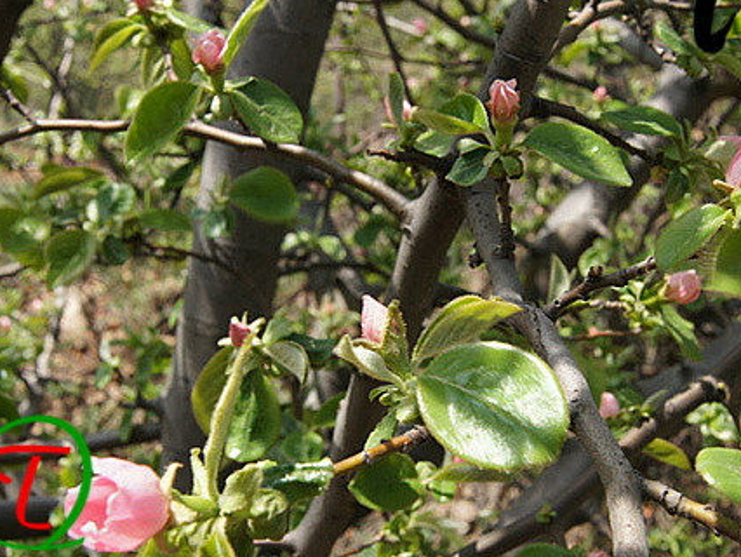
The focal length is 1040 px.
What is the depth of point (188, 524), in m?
0.289
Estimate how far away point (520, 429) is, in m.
0.268
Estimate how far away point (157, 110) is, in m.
0.392
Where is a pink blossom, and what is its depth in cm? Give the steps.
Pixel: (119, 507)
Opposite edges: (70, 536), (159, 479)
Size in the image = sqrt((159 - 70)^2 + (536 - 479)^2) = 106 px
True size: about 2.9 cm
Depth = focal length * true size / size in the image = 1040 * 2.9 / 106 = 28.5 cm
